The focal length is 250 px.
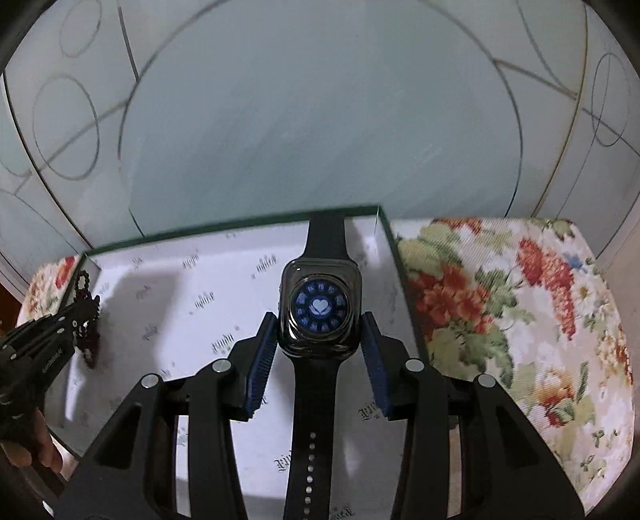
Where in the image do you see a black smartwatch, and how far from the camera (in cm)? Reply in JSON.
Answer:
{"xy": [320, 306], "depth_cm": 10.7}

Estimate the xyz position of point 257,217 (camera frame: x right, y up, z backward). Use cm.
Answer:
(-4.8, 3.1, -18.5)

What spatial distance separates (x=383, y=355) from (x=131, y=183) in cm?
29.5

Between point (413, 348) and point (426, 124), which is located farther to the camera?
point (426, 124)

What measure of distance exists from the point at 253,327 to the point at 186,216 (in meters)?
0.174

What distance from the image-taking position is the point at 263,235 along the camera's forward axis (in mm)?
191

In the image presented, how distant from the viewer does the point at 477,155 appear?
0.655 ft

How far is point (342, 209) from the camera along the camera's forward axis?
0.177 metres

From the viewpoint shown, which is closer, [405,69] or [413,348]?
[413,348]

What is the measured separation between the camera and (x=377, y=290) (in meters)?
0.171

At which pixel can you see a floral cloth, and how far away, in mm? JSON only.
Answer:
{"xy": [520, 320], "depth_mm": 142}

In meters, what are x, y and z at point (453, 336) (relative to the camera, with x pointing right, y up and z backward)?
(0.092, -0.054, -0.145)

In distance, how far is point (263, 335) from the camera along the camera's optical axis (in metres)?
0.095

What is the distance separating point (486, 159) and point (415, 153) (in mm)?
87

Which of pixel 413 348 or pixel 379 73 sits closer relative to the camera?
pixel 413 348

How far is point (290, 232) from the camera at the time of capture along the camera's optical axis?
19.1cm

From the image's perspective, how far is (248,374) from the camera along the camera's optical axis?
7.2 centimetres

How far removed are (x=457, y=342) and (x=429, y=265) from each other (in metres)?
0.066

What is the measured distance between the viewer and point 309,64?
0.468ft
